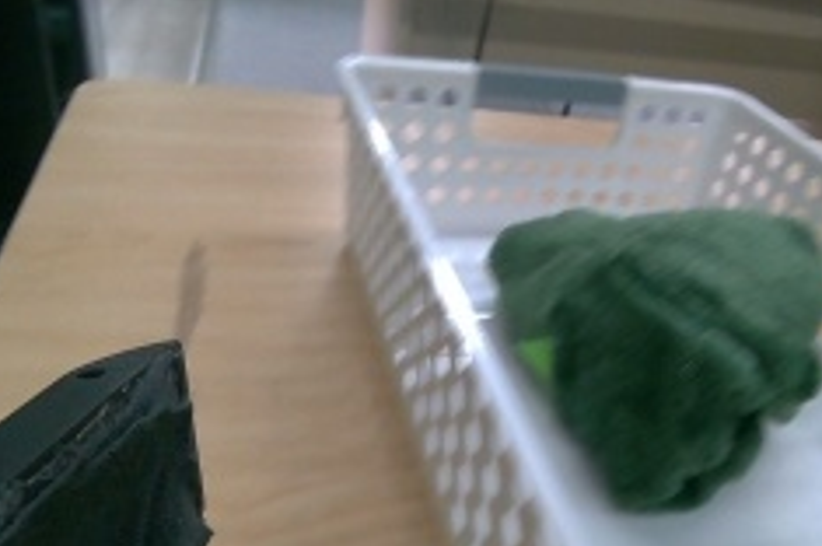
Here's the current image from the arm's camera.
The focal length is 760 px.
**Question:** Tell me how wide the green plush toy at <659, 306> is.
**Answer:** around 103 mm

